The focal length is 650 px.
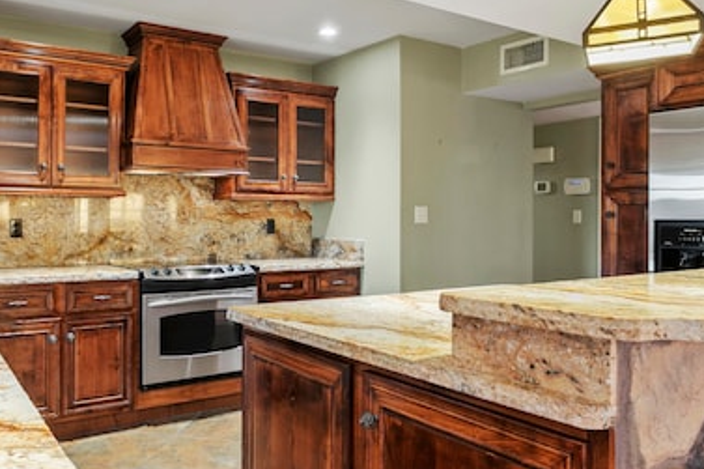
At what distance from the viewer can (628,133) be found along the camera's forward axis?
425cm

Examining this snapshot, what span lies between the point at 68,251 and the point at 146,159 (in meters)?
0.84

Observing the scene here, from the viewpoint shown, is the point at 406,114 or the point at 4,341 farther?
the point at 406,114

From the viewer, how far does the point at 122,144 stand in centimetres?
407

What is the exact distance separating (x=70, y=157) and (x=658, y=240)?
3554 mm

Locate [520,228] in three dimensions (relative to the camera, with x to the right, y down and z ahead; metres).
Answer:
(1.32, -0.03, 5.42)

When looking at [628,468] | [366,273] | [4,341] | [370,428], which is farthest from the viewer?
[366,273]

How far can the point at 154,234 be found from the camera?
14.7 ft

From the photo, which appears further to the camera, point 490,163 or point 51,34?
point 490,163

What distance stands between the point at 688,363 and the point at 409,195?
11.2 ft

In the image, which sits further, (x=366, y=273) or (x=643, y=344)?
(x=366, y=273)

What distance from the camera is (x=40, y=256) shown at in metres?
4.00

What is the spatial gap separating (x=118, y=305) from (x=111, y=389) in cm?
50

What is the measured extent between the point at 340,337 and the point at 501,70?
138 inches

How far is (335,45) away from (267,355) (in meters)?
3.34

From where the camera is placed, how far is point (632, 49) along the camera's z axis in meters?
2.00

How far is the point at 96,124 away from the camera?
3986 millimetres

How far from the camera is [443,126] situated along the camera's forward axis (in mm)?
4871

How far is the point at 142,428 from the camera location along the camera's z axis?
3.75 m

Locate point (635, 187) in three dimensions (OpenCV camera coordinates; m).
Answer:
(1.69, -0.27, 4.20)

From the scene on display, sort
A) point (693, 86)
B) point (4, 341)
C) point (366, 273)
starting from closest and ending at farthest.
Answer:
1. point (4, 341)
2. point (693, 86)
3. point (366, 273)

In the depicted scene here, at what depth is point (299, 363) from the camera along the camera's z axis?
184 centimetres

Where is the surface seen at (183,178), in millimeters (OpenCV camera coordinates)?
(-1231, -408, 4636)
